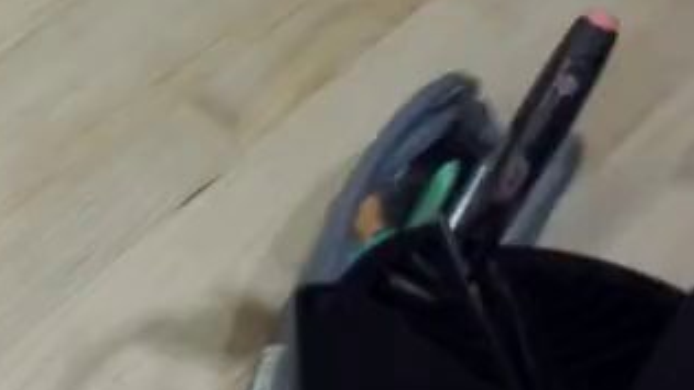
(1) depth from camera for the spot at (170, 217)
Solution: ~0.440 m
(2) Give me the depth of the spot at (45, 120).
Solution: ~0.451 m
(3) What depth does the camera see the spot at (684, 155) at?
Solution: ~0.485 m
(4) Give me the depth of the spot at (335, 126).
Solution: ~0.467 m
